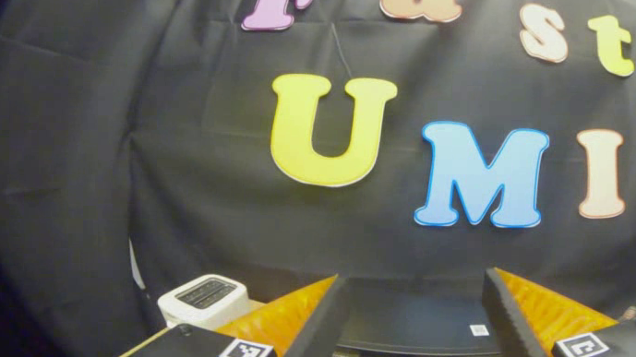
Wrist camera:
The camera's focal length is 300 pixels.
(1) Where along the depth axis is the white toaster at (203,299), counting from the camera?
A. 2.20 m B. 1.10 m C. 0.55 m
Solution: C
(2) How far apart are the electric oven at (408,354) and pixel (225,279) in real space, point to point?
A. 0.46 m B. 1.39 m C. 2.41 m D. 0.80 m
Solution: A
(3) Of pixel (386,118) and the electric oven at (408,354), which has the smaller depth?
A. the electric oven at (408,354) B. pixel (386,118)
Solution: A
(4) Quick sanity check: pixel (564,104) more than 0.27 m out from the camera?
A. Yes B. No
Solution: A
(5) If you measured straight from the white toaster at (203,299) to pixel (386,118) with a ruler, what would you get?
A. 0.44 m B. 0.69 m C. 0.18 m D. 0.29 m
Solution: B
